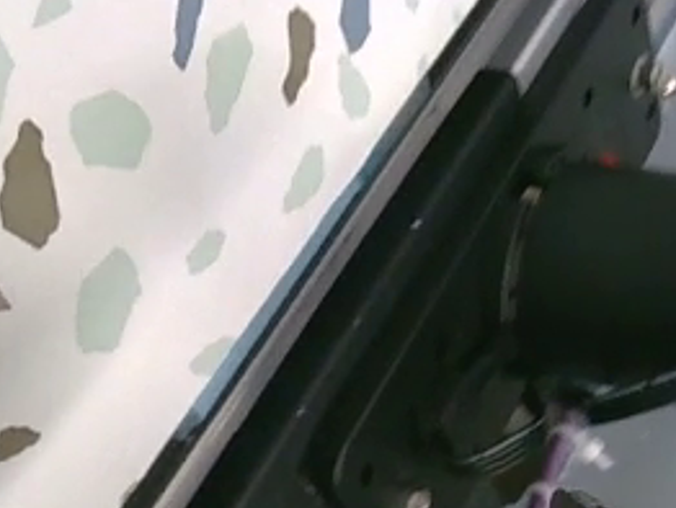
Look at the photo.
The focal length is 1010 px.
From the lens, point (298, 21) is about 0.22 m away.
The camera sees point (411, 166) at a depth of 0.28 m.
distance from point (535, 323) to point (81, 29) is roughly 0.15 m
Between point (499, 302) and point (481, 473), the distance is 0.05 m.
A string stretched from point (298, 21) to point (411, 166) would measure 0.07 m.
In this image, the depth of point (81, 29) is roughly 0.17 m.
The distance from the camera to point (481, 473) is 0.29 m.
